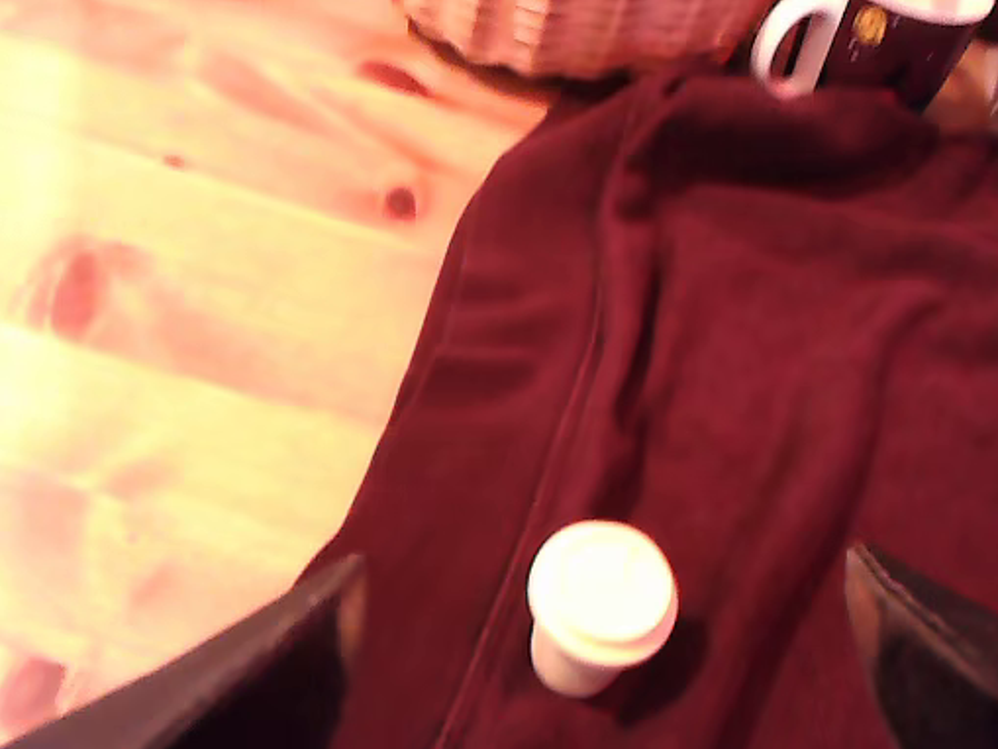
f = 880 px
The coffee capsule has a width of 3.6 centimetres.
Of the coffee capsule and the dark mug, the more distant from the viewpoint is the dark mug.
